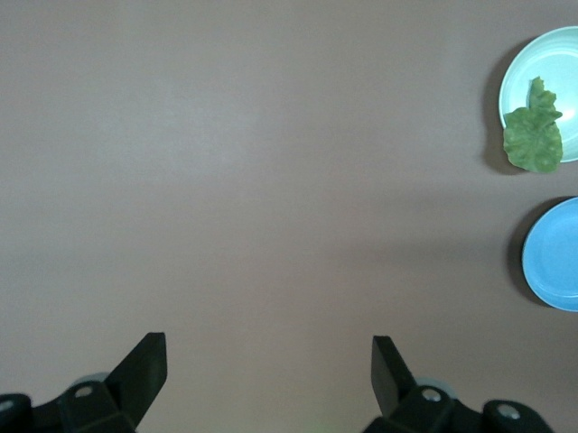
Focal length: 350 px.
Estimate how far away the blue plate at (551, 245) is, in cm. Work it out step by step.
Real size ≈ 16.2 cm
Edge pixels: (550, 210), (550, 304)
Size in the image = 304 − 210 = 94 px
Depth = focal length × real size ÷ size in the image = 350 × 16.2 ÷ 94 = 60.3 cm
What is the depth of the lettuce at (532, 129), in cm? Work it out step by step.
Real size ≈ 14.4 cm
Edge pixels: (532, 80), (532, 170)
Size in the image = 170 − 80 = 90 px
Depth = focal length × real size ÷ size in the image = 350 × 14.4 ÷ 90 = 56.0 cm
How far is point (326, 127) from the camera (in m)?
0.576
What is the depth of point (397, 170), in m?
0.584
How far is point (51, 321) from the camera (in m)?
0.656
